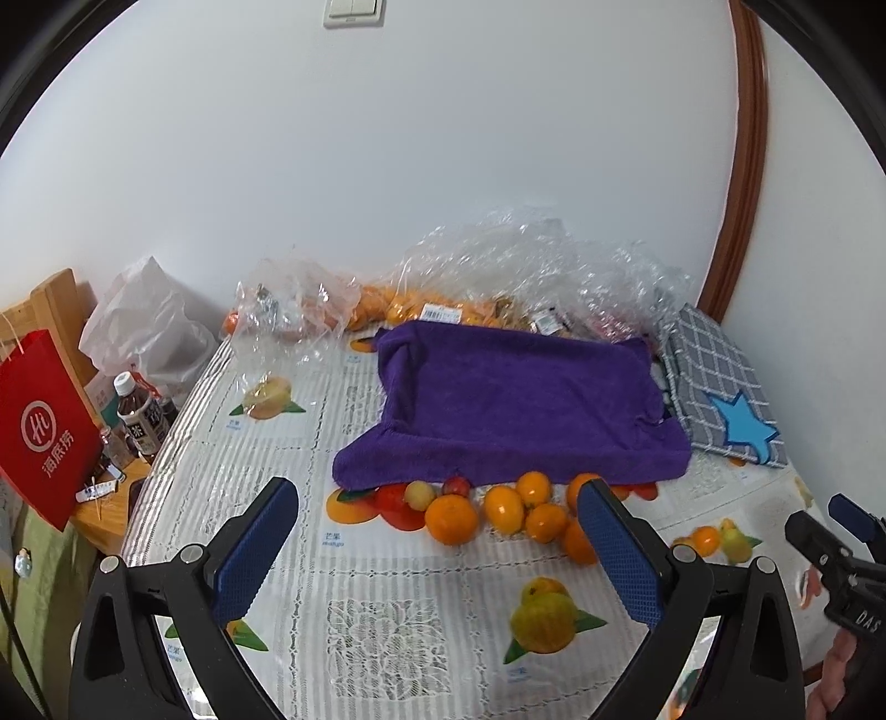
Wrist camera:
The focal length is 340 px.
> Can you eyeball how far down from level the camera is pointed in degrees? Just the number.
35
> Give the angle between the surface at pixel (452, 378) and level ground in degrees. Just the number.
1
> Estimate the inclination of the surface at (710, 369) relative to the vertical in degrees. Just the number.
70
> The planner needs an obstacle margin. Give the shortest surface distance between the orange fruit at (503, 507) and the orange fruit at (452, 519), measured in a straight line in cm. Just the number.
1.3
